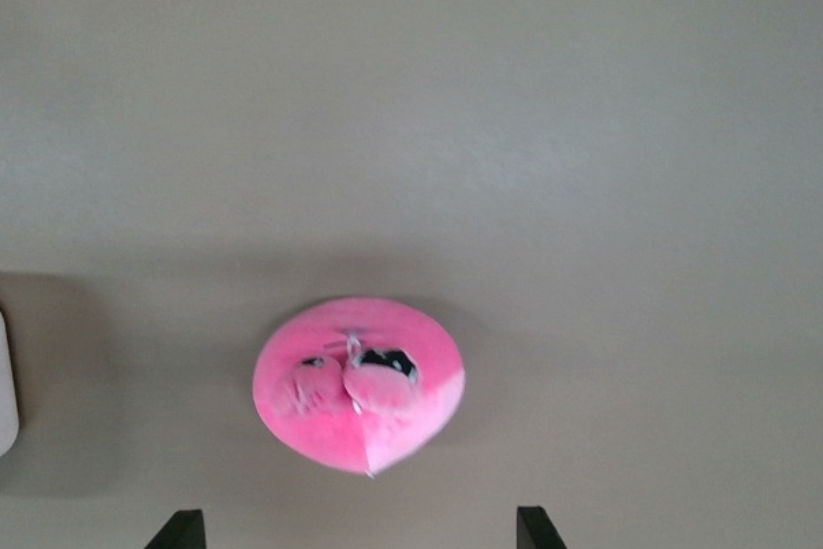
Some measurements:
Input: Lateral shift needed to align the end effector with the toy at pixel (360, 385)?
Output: It comes to 13 mm left.
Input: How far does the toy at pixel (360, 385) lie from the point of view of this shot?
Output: Looks like 380 mm.
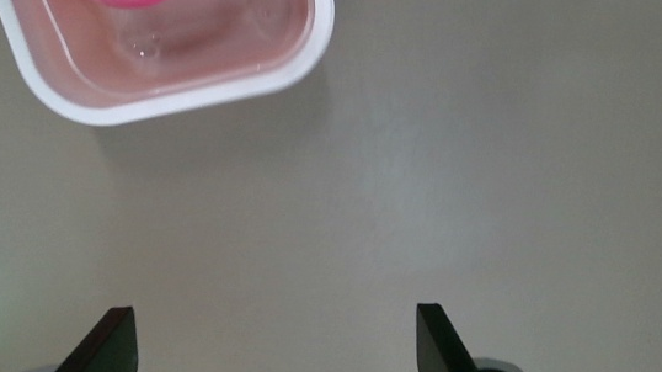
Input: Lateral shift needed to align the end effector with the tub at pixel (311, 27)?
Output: It comes to 15 mm right.
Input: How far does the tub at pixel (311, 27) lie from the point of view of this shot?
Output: Looks like 343 mm.
